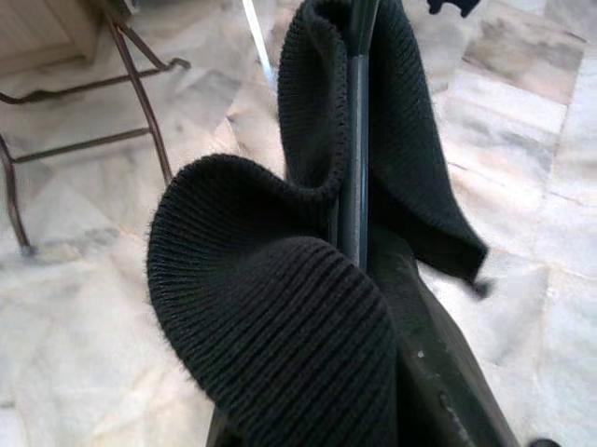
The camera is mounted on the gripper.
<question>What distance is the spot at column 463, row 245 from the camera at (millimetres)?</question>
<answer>94</answer>
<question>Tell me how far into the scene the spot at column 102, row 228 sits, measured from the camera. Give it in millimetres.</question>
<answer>934</answer>
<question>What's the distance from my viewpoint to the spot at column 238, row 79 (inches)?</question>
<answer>46.3</answer>
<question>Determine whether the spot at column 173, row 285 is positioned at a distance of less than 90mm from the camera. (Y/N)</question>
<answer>Y</answer>
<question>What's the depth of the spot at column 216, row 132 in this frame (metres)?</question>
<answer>1.069</answer>
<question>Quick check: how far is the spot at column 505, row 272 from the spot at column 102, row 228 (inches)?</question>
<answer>36.9</answer>
